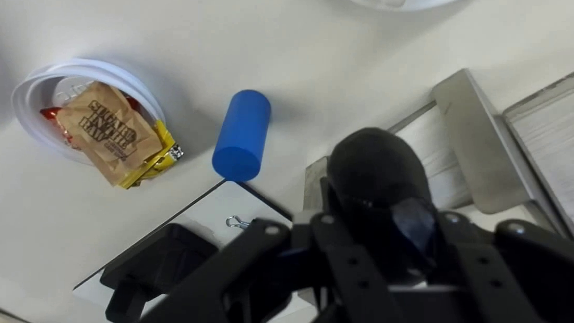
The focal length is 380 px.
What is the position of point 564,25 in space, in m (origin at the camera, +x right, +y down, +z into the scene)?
(0.161, -0.079, 0.215)

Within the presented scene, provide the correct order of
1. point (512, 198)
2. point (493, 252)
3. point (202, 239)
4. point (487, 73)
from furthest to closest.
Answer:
point (202, 239), point (487, 73), point (512, 198), point (493, 252)

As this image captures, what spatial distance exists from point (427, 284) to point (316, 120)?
16.8 cm

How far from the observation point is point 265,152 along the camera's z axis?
0.302 meters

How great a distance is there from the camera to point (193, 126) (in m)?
0.289

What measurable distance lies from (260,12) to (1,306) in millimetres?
549

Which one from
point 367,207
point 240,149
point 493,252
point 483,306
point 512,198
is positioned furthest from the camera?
point 240,149

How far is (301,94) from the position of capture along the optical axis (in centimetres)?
26.2

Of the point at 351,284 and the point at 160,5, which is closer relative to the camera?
the point at 351,284

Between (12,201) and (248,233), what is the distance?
0.349 meters

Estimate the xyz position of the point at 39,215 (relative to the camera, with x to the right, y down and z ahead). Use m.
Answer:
(-0.238, 0.052, 0.380)

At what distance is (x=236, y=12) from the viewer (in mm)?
226

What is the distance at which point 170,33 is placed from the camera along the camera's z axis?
0.238 meters

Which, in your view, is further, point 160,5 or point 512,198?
point 160,5

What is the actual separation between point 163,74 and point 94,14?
5.1cm

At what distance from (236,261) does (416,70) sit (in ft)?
0.618

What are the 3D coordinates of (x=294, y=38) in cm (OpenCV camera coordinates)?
(0.4, -7.6, 23.4)

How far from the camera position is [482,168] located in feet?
0.615

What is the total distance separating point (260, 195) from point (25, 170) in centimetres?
20.2

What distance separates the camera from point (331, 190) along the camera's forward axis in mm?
152

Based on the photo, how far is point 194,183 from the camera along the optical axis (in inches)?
13.11

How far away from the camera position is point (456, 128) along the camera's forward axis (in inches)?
8.49

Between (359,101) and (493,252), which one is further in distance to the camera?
(359,101)
